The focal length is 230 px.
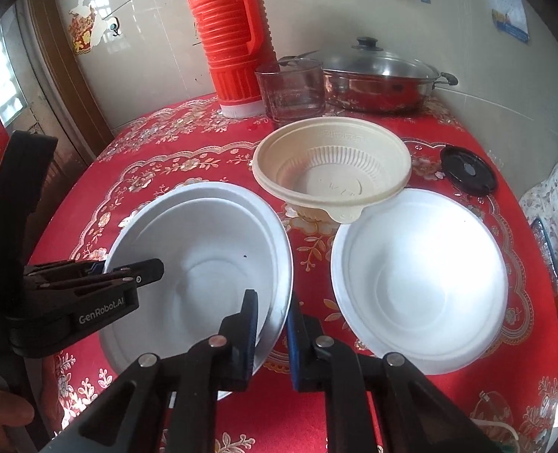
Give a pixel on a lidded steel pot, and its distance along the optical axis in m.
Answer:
(379, 80), 0.258 m

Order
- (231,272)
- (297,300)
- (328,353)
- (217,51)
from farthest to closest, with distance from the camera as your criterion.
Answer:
(217,51) > (231,272) > (297,300) > (328,353)

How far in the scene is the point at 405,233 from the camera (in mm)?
163

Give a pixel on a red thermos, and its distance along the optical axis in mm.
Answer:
(232, 45), 278 mm

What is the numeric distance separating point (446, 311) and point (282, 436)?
14.5 centimetres

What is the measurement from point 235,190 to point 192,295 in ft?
0.30

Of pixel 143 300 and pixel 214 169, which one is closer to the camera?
pixel 143 300

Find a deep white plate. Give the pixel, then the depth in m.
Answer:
[205,253], 0.183 m

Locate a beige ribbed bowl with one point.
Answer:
(333,169)

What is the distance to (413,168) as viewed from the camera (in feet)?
0.78

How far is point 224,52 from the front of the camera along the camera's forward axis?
28.9 centimetres

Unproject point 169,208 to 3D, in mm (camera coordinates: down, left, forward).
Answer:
(-14, 85, 168)

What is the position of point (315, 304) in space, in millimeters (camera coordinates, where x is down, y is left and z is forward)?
(57, -27, 163)

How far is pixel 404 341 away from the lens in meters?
0.12

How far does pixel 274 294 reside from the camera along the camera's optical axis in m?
0.11

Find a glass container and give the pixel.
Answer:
(292, 87)

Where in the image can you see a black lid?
(466, 167)

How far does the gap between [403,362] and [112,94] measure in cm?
89.4

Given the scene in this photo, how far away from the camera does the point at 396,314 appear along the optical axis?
0.473 ft

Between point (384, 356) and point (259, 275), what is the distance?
0.337ft

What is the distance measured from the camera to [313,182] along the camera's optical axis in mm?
242

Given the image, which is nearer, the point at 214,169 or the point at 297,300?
the point at 297,300

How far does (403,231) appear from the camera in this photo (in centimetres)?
16.3
